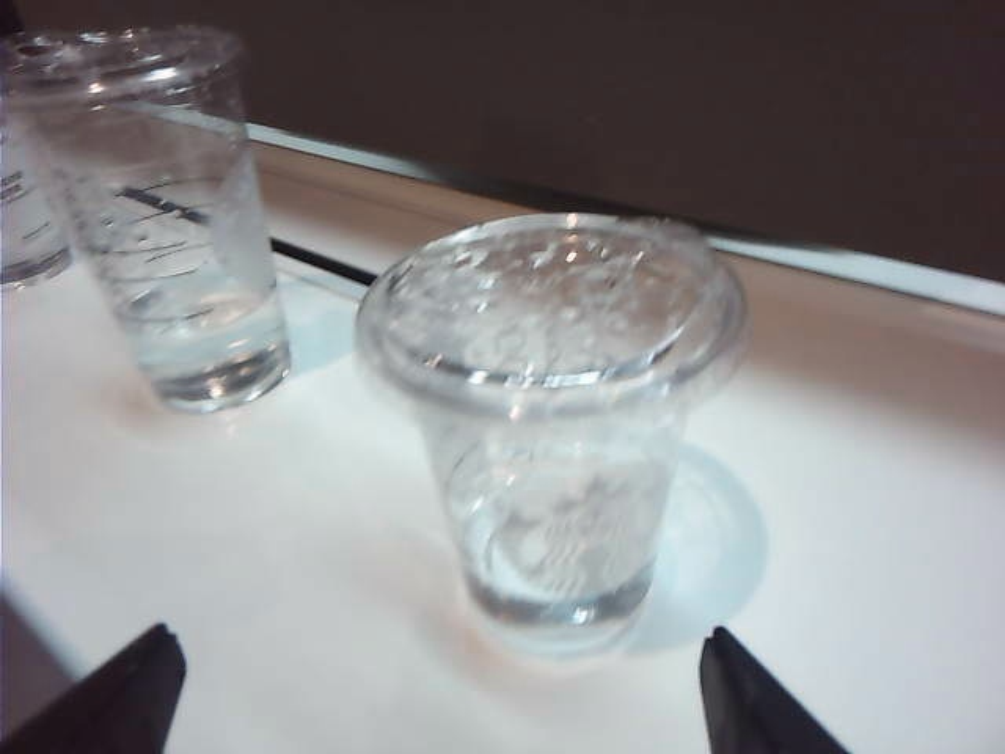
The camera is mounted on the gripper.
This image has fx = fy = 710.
[request] Length of the cup at [134, 110], in metres?
[reply] 0.158
